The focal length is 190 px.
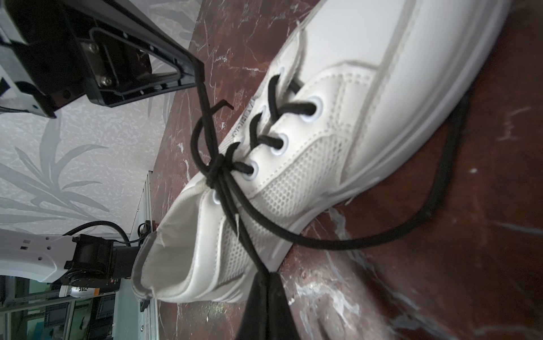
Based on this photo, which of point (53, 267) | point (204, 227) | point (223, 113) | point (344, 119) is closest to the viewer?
point (344, 119)

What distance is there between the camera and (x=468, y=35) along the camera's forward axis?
2.41 inches

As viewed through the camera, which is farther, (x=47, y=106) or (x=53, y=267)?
(x=53, y=267)

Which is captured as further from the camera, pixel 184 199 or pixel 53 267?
pixel 53 267

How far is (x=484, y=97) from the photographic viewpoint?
0.252ft

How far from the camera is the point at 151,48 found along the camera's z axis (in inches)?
5.13

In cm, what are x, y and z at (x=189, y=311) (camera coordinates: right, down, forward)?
(-9.8, 17.2, 25.1)

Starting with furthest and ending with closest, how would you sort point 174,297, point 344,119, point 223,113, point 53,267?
point 53,267
point 223,113
point 174,297
point 344,119

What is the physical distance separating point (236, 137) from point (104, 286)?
0.50m

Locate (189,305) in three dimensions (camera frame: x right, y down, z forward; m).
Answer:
(-0.100, 0.166, 0.254)

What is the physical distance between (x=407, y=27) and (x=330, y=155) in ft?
0.15

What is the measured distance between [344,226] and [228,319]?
5.89 inches

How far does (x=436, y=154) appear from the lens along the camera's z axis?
0.280 ft

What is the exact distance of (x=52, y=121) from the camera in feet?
1.67

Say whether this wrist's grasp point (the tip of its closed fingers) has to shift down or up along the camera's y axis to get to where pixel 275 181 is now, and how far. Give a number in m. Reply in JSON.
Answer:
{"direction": "up", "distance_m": 0.046}

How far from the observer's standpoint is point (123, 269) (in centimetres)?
41.9

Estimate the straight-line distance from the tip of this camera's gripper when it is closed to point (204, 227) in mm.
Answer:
38

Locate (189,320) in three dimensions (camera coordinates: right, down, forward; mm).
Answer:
(-98, 180, 248)

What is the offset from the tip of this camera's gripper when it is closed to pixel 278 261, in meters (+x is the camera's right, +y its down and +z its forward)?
(0.011, 0.010, 0.042)

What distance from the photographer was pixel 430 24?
0.06 metres

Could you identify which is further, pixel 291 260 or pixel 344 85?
pixel 291 260

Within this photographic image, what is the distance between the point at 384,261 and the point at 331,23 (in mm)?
106

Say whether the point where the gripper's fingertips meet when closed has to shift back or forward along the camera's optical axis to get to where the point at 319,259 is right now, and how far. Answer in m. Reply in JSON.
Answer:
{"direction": "forward", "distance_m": 0.026}

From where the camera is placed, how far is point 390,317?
88 mm

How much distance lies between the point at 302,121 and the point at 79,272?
492 millimetres

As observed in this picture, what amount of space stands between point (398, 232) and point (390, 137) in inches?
1.79

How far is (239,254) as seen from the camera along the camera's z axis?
0.10 m
